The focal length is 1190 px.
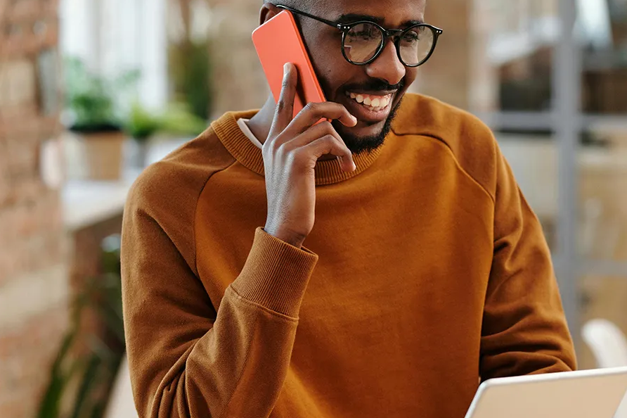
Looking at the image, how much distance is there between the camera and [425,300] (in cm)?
152

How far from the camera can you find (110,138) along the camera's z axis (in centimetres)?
407

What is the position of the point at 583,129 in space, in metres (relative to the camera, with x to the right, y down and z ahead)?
(0.98, -0.29, 4.34)

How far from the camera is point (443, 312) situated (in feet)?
4.97

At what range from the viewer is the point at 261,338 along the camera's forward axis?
51.7 inches

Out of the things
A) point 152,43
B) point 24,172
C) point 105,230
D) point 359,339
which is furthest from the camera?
point 152,43

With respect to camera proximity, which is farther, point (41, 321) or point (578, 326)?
point (578, 326)

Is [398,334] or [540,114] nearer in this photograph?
[398,334]

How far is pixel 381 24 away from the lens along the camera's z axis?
1367 millimetres

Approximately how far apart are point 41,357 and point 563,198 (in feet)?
6.51

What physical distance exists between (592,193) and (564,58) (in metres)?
0.51

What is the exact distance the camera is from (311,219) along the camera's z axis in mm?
1339

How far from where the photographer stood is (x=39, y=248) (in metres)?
3.42

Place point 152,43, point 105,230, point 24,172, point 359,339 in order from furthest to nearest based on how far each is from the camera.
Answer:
point 152,43
point 105,230
point 24,172
point 359,339

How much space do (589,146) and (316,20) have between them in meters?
3.13

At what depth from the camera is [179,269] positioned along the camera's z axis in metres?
1.44

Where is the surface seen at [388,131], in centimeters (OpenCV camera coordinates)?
(9, -10, 147)

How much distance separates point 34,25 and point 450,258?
2149 mm

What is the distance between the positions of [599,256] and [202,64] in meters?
1.85

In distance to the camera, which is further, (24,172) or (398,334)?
(24,172)

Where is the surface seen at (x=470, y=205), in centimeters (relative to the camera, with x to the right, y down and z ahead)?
(20, 0, 155)

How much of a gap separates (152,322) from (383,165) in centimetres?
37

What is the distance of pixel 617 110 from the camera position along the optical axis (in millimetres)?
4322
